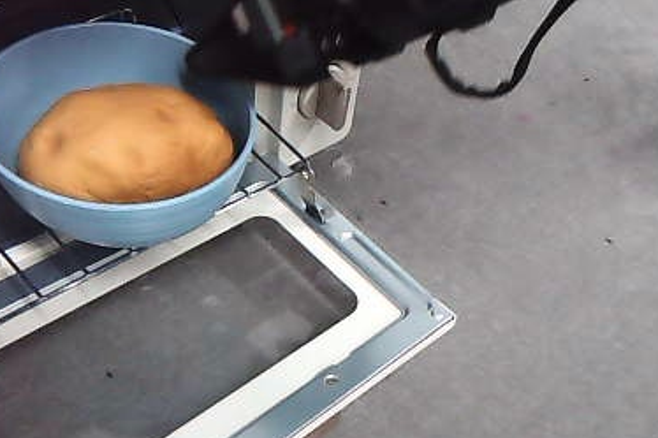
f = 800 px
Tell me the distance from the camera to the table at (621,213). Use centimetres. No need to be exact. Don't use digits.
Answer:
sixty-one centimetres
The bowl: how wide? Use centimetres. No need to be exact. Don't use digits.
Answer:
twelve centimetres
